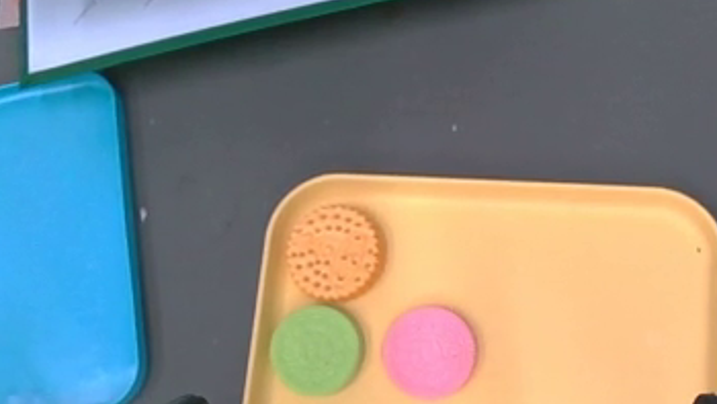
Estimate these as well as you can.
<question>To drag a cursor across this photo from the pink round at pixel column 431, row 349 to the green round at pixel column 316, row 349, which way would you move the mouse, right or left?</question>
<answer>Left.</answer>
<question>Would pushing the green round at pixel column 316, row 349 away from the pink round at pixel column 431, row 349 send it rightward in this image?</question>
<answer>No.</answer>
